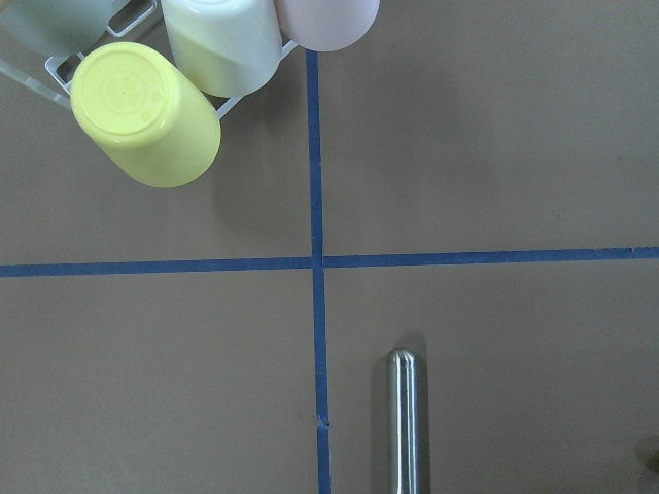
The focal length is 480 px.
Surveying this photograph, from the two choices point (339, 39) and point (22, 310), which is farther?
point (22, 310)

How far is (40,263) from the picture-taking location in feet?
1.325

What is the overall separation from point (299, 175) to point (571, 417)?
0.307 meters

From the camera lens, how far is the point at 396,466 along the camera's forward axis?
1.279ft

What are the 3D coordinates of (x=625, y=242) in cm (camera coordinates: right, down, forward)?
(24.9, -0.6, 40.3)

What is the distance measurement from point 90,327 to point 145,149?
0.703 feet

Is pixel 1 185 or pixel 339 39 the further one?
pixel 1 185

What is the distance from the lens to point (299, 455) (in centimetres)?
40.2

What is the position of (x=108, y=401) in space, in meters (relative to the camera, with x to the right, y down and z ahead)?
(-0.186, 0.128, 0.403)

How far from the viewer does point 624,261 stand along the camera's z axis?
0.403m

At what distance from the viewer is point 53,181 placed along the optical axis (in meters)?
0.404

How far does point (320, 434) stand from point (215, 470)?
0.093m

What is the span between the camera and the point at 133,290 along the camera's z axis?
1.323 feet

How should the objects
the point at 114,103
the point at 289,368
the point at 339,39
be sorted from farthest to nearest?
the point at 289,368
the point at 339,39
the point at 114,103

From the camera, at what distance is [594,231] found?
40.3cm

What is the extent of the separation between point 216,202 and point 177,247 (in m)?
0.050

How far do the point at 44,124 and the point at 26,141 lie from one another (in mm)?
22

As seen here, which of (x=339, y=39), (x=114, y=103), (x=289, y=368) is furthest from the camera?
(x=289, y=368)

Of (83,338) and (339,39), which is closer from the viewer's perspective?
(339,39)

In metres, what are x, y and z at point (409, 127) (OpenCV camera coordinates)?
(0.067, -0.104, 0.404)

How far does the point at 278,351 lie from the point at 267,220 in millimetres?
110

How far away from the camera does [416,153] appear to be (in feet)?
1.326

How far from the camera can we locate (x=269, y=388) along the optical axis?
15.85 inches
